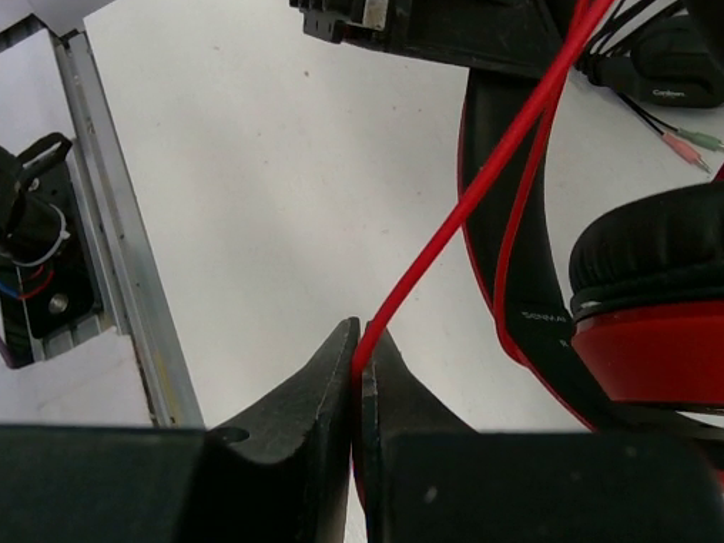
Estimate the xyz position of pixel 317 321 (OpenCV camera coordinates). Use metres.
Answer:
(-0.037, 0.041, 0.467)

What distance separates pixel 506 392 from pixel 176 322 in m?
0.291

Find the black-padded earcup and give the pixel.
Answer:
[707, 250]

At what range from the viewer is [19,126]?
64.4 centimetres

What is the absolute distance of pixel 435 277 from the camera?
45.3 centimetres

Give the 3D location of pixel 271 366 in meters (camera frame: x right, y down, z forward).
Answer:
(-0.074, 0.078, 0.463)

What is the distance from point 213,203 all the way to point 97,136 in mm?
188

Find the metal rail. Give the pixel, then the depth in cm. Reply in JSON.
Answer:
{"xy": [116, 235], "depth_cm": 56.8}

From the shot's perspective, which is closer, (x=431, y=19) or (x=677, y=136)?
(x=431, y=19)

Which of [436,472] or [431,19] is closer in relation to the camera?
[436,472]

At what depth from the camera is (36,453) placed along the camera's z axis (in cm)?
3.4

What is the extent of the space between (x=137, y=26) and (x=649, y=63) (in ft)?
1.815

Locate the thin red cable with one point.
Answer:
[500,150]

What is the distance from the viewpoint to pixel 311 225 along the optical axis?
50.0cm

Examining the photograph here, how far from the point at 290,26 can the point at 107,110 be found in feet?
0.731

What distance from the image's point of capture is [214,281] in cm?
50.7

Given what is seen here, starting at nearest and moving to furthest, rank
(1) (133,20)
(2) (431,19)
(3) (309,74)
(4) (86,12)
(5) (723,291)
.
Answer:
(5) (723,291)
(2) (431,19)
(3) (309,74)
(1) (133,20)
(4) (86,12)

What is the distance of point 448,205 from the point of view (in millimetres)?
472

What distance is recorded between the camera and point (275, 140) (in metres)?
0.545

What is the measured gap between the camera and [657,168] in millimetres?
436
